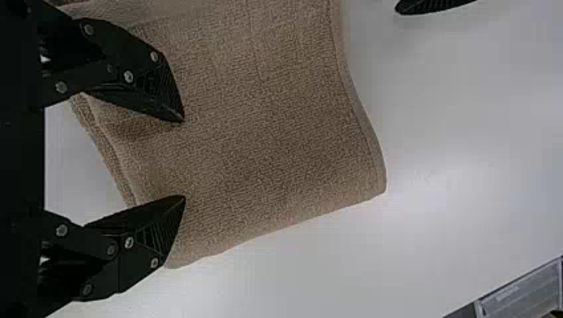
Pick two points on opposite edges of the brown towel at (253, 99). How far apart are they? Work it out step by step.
Physical size ≈ 18.6 cm
Edges: (95, 143), (346, 74)
Size in pixels = √((346 − 95)² + (143 − 74)²) = 260 px
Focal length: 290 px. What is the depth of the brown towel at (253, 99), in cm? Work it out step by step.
Depth = focal length × physical size / size in pixels = 290 × 18.6 / 260 = 20.7 cm
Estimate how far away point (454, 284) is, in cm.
34.9
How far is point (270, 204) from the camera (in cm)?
20.8
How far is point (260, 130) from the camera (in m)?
0.21
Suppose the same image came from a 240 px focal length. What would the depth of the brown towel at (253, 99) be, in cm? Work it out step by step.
Depth = focal length × physical size / size in pixels = 240 × 18.6 / 260 = 17.2 cm
